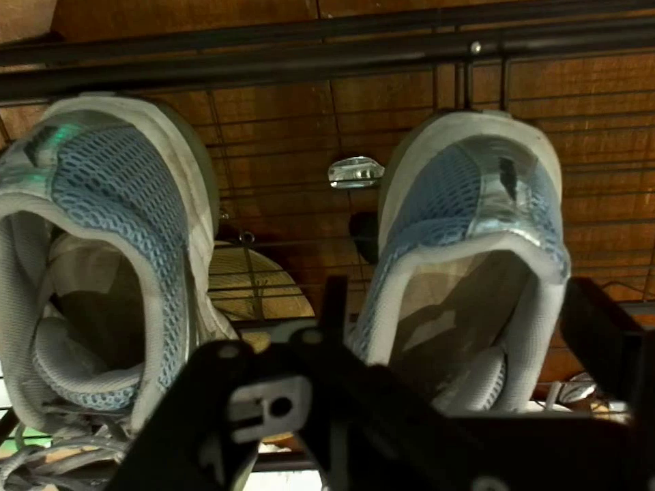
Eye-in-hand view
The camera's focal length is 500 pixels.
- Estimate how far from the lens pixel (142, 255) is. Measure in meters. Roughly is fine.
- 0.20 meters
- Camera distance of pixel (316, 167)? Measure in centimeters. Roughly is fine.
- 60 centimeters
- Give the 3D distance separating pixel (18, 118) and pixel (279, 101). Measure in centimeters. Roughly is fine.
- 30 centimeters
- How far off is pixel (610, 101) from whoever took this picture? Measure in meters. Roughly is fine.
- 0.52 meters
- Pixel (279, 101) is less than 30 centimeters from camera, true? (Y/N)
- N
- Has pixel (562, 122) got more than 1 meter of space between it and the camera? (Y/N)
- N
